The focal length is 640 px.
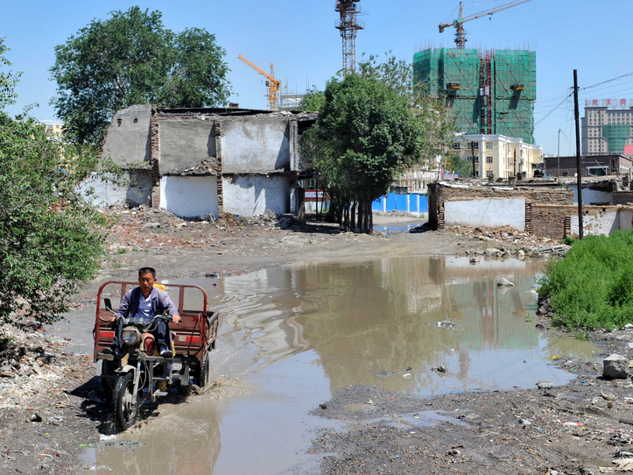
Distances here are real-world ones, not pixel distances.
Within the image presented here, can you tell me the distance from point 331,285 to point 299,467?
44.7 ft

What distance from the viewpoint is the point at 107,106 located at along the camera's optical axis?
46228 mm

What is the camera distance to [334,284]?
20.1 m

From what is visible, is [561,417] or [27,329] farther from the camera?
[27,329]

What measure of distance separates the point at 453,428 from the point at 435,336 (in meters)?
5.66

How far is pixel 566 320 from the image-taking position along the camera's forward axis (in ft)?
44.0

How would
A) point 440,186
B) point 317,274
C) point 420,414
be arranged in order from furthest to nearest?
1. point 440,186
2. point 317,274
3. point 420,414

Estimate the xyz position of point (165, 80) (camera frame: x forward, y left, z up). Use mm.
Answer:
(46891, 11098, 11513)

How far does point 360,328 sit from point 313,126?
81.6 ft

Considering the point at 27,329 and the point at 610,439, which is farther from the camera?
the point at 27,329

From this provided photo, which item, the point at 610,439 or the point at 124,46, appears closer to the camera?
the point at 610,439

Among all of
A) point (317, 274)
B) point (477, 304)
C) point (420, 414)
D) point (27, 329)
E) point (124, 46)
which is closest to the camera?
point (420, 414)

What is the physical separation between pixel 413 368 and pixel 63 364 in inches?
213

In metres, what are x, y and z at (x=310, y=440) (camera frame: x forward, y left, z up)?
(7.02, 0.07, -2.22)

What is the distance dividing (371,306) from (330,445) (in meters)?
9.65

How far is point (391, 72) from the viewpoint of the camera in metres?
41.5

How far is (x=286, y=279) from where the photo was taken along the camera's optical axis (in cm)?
2083

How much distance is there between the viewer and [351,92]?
34587 mm

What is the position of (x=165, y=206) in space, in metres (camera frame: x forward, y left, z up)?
(37.98, 8.95, 1.85)

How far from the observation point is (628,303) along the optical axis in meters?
13.3

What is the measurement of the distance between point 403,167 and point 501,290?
56.2ft

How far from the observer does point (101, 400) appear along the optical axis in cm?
823

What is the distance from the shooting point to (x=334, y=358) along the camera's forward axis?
11142 millimetres
